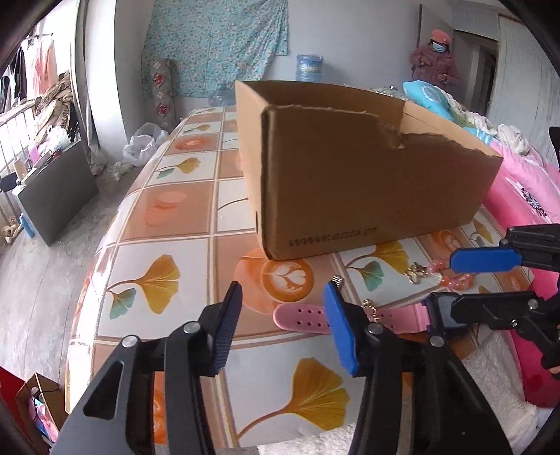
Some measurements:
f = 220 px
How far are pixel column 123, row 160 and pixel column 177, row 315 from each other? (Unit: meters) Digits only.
1.809

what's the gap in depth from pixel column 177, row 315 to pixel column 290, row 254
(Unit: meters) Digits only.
0.038

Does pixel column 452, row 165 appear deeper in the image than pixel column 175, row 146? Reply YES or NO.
NO

